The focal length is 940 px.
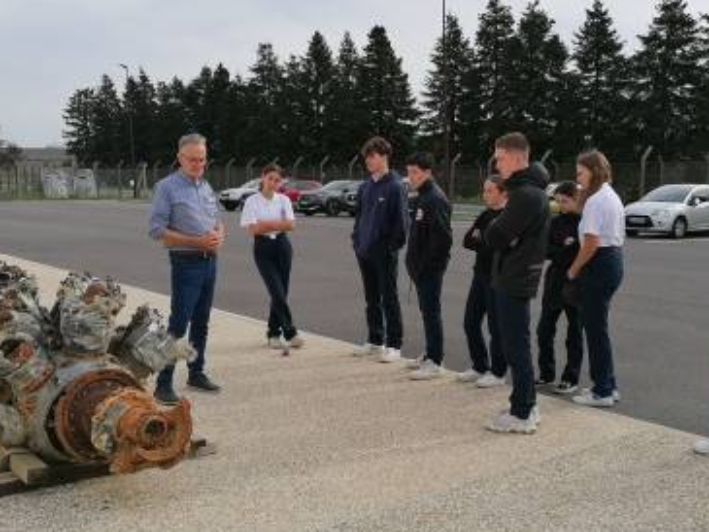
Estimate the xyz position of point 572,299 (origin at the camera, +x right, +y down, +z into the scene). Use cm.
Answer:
(147, 23, 629)

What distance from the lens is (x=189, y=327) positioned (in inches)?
282

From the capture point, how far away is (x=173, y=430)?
167 inches

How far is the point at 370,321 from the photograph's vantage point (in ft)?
26.1

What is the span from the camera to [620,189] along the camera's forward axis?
40635mm

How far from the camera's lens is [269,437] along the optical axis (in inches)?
216

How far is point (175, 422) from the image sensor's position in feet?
13.9

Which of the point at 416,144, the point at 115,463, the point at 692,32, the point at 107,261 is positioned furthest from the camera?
the point at 416,144

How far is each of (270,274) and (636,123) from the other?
60.6 metres

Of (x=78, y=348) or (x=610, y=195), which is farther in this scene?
(x=610, y=195)

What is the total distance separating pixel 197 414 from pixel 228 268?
924cm

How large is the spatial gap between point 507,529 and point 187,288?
3.14 m

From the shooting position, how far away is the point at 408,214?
7.82 meters

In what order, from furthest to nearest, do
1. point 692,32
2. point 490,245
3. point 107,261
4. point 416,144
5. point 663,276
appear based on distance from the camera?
point 416,144, point 692,32, point 107,261, point 663,276, point 490,245

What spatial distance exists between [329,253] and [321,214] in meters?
17.9

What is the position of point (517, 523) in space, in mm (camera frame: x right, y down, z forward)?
(717, 1131, 4089)

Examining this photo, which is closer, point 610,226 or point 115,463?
point 115,463

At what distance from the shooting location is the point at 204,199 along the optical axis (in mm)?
6520

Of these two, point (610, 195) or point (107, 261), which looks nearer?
point (610, 195)

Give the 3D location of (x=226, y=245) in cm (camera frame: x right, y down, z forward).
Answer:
(-266, -42, 1978)

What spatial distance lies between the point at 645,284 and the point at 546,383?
6726mm

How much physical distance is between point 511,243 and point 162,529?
2623 millimetres

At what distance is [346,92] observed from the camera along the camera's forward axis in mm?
77844
